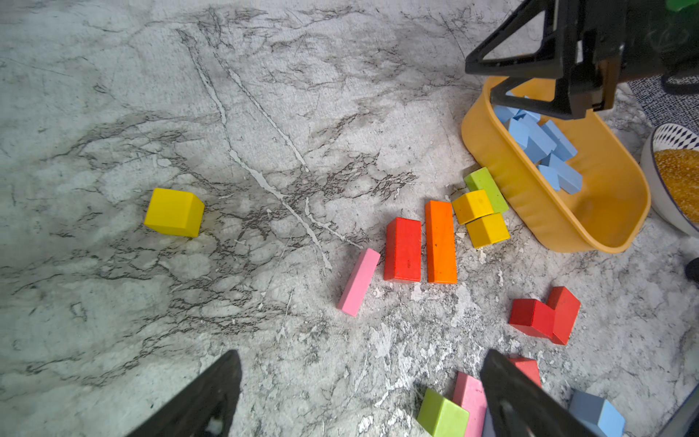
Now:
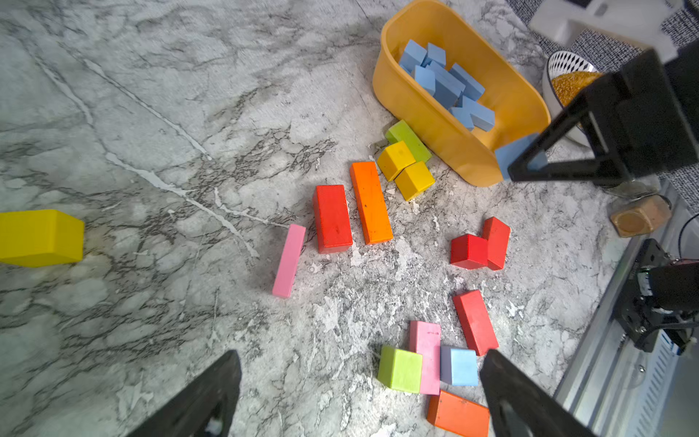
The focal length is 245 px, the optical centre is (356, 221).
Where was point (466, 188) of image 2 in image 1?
[538, 249]
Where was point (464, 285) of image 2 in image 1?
[520, 350]
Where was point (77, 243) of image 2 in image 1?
[198, 222]
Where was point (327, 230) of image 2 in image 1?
[399, 261]
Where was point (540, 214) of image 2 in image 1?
[616, 295]
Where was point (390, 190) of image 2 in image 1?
[460, 234]
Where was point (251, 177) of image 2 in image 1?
[337, 194]
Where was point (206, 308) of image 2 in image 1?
[280, 305]
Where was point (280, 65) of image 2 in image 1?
[379, 95]
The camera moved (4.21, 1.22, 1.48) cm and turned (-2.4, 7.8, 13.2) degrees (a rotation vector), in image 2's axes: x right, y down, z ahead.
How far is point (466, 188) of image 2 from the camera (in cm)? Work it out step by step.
Match in image 1: (538, 249)
Lens distortion: small
Without the rotation = (538, 249) rotated by (2.4, -7.8, -13.2) degrees = (491, 202)
Parallax in x = 491 − 466 = 25 px
Pixels from centre = 491 − 356 = 135 px
Depth = (focal length × move right − pixels from centre × move ahead) / parallax = (245 × 4.21 − 135 × 1.48) / 25 = (1031.45 − 199.8) / 25 = 831.65 / 25 = 33.3 cm
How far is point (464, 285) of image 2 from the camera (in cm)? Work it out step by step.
Match in image 1: (520, 350)
Lens distortion: small, but non-square pixels can throw off triangulation
Estimated depth ≈ 28.8 cm
